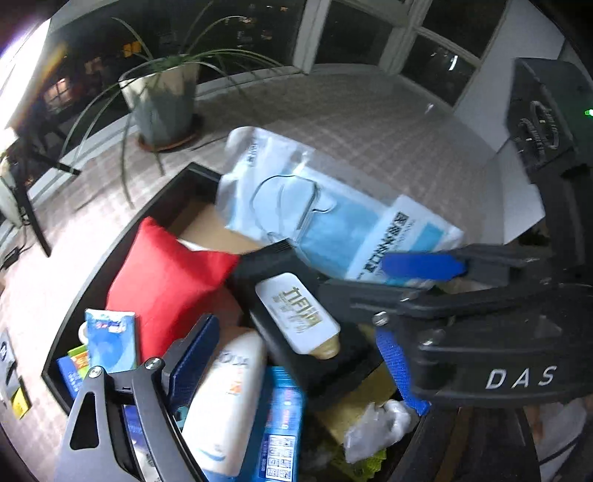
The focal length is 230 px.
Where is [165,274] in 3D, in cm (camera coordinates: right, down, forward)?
(-9.6, 1.9, 14.7)

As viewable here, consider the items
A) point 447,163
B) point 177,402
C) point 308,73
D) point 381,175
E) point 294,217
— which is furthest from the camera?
point 308,73

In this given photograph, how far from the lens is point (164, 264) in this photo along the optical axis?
5.93 inches

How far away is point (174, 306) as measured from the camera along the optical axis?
139 mm

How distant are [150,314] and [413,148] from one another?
59.5cm

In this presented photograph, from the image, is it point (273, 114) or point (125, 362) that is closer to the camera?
point (125, 362)

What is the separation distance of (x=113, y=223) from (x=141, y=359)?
22.8 centimetres

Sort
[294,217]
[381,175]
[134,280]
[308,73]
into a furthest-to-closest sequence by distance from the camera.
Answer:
[308,73] → [381,175] → [294,217] → [134,280]

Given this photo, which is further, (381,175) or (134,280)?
(381,175)

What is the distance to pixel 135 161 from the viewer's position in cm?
30.6

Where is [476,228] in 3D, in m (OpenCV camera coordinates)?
(0.387, -0.043, 0.377)

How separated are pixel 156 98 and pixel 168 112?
3.4 centimetres

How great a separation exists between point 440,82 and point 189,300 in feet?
4.46

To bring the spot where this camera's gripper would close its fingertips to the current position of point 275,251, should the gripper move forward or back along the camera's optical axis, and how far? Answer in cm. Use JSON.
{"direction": "forward", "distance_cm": 5.3}

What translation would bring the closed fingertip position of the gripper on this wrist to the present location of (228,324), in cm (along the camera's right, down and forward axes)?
(-4.9, 2.0, 2.2)

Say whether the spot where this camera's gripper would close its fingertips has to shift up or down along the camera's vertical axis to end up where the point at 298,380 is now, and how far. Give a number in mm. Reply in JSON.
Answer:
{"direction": "down", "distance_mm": 53}

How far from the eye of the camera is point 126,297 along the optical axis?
0.14 meters

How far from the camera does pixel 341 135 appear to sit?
0.42 meters

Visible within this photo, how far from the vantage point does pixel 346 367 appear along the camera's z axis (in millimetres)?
146

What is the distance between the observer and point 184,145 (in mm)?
331

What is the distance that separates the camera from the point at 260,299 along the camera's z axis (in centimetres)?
16.0

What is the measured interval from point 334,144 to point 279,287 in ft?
1.11

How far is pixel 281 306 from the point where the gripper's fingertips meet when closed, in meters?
0.03

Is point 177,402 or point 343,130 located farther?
point 343,130

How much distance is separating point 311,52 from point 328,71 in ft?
0.40

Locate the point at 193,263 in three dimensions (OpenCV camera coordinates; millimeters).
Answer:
(-77, 11, 157)

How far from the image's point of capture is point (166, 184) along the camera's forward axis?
9.26 inches
